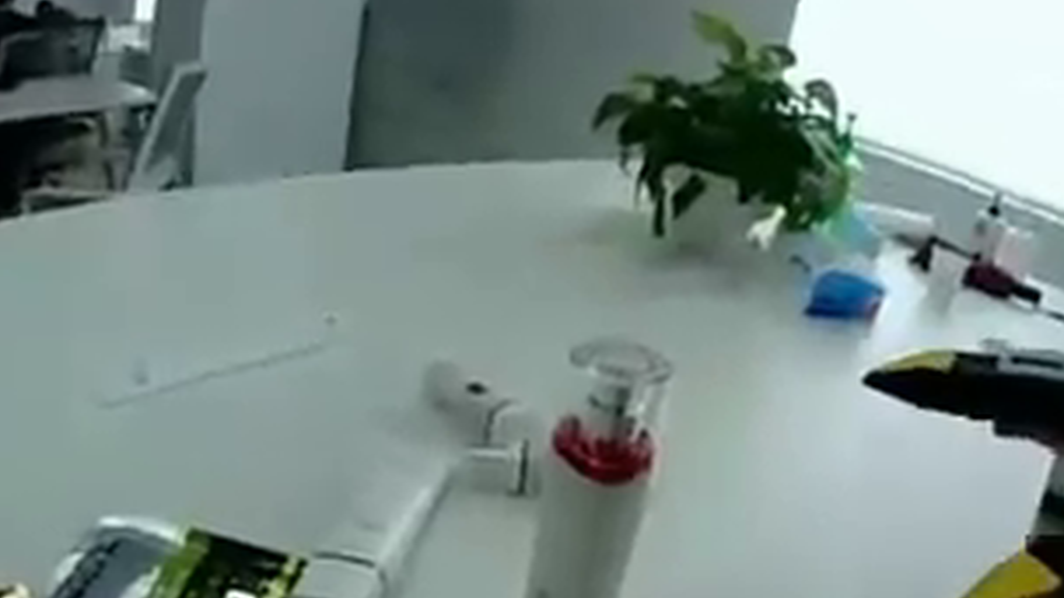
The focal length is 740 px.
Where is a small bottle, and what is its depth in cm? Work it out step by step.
Location: (596, 473)
Endpoints: (543, 489), (642, 514)
Apparent size = sqrt((642 - 543)^2 + (514 - 489)^2) = 102 px
Actual size: about 4.5 cm
Distance from the camera = focal length * actual size / apparent size = 740 * 4.5 / 102 = 32.6 cm
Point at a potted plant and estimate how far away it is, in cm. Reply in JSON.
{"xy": [729, 148], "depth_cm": 100.5}
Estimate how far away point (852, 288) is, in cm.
94.2
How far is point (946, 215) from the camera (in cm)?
219.0
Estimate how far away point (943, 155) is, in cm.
218.8
